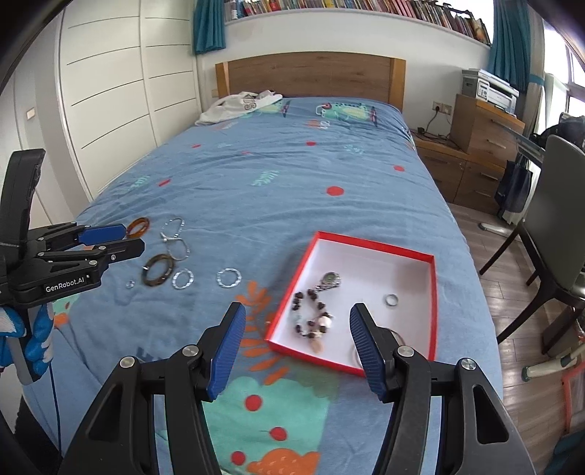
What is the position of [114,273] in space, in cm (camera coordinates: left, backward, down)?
(40.0, -37.2, 5.3)

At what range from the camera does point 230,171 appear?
0.650 m

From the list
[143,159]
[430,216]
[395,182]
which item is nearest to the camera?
[430,216]

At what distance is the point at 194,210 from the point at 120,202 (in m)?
0.373

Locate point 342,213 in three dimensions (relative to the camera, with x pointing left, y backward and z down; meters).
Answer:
(-0.096, -0.470, -0.077)

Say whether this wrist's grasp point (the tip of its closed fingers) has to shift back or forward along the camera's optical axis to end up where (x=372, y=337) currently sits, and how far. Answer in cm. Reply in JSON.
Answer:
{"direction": "back", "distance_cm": 4.5}

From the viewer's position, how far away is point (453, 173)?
4.155ft

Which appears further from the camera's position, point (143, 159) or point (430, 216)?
point (143, 159)

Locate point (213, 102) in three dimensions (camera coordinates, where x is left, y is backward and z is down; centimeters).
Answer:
(80.9, -172.8, -142.3)

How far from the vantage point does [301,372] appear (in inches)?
9.75

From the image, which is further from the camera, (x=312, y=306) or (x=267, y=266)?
(x=267, y=266)

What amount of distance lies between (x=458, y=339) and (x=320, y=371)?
21.0 cm

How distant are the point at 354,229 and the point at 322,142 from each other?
1.853 feet

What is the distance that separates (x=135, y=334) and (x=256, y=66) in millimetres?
1980

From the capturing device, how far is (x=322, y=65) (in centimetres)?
128.0

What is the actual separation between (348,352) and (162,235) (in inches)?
17.48

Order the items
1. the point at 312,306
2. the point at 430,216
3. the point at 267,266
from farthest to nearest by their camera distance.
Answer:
the point at 430,216, the point at 267,266, the point at 312,306

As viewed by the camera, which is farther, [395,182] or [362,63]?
[362,63]

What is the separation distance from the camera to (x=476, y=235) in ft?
3.760

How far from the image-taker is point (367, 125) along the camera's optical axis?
3.574ft

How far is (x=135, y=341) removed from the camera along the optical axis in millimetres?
272

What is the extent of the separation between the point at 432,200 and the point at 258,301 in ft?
1.734

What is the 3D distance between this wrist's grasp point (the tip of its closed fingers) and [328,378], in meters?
0.166

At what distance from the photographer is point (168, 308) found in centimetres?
31.5

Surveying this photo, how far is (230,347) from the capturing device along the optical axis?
0.088 metres

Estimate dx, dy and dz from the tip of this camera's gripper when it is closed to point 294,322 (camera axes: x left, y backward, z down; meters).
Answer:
(0.005, -0.170, 0.064)

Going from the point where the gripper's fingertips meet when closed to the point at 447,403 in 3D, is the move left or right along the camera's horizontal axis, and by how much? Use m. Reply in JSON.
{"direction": "right", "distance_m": 0.053}
